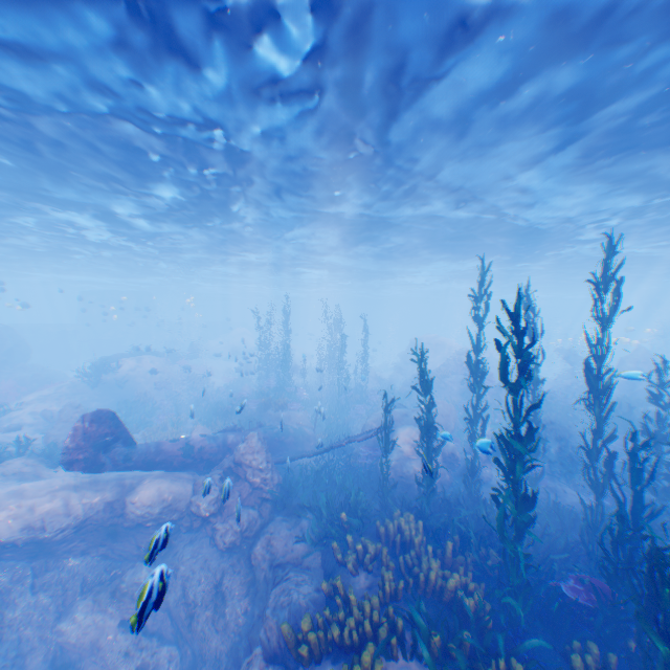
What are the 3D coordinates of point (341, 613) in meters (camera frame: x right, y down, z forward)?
(0.13, 5.16, 6.20)

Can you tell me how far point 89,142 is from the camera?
39.0ft

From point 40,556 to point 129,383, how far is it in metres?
15.6

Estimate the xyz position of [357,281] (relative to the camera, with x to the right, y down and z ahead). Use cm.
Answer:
(321, -768, 4775)

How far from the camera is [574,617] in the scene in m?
6.84

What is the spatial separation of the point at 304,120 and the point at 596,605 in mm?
13956

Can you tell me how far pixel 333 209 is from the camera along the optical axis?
18.4 meters

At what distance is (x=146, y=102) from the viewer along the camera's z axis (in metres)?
9.65

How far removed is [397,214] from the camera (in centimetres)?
1897

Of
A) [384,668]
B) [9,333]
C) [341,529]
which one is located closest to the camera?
[384,668]

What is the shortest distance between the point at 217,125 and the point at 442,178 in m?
9.11

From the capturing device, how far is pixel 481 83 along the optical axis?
8.71 meters

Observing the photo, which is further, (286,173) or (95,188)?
(95,188)

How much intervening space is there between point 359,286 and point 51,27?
47.9 m

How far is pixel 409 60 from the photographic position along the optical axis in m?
7.99

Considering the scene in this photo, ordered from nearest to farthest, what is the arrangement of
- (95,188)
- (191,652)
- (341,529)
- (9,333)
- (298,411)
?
(341,529) < (191,652) < (95,188) < (298,411) < (9,333)

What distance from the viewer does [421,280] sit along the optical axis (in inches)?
1801

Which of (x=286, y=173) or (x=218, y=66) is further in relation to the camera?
(x=286, y=173)

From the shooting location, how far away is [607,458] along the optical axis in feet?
26.1

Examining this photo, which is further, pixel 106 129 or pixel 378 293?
pixel 378 293

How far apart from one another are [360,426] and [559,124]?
16.3 meters

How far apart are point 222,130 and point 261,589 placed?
13.9 m

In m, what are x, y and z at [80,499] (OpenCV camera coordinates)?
(-8.42, 5.45, 11.07)
